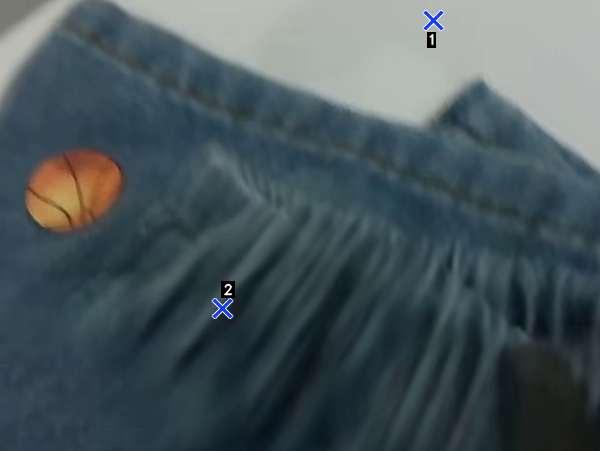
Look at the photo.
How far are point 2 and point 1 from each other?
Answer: 0.121 metres
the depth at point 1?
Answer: 0.312 metres
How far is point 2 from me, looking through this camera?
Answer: 0.280 metres
